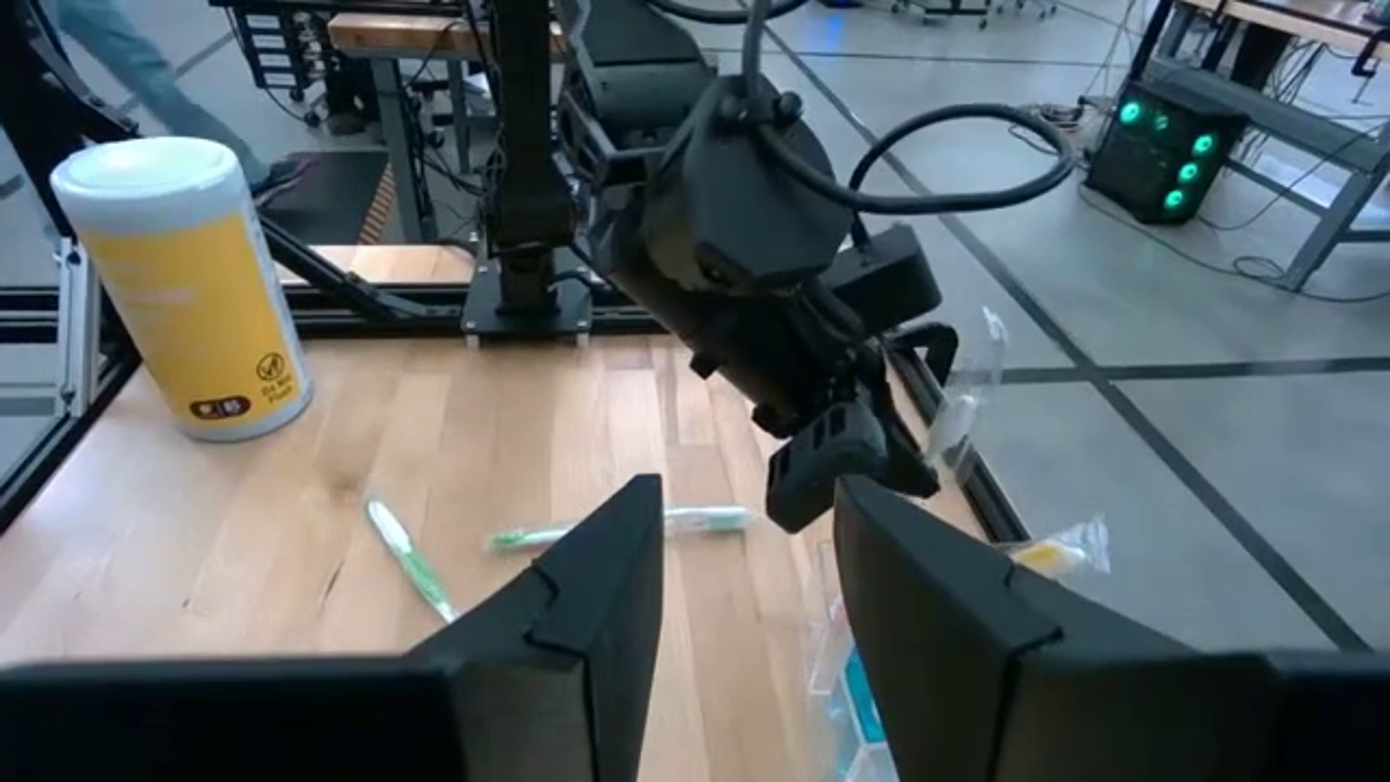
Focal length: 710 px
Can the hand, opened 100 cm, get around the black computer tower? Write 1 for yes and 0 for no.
1

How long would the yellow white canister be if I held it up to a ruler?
23.0 cm

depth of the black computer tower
306.9 cm

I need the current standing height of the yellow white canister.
21.4 cm

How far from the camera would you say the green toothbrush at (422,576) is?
47.5 cm

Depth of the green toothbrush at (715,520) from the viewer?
53.4 cm

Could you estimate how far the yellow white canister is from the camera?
46.2 cm

